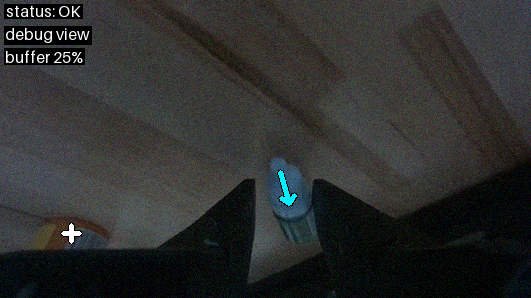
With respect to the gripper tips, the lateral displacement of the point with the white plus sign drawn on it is 4.3 inches left.
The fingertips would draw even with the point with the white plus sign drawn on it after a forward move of 0.6 inches.
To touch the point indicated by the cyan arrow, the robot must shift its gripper 0.0 inches left, 0.2 inches down and 0.0 inches forward.
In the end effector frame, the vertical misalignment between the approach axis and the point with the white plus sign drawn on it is 1.3 inches down.
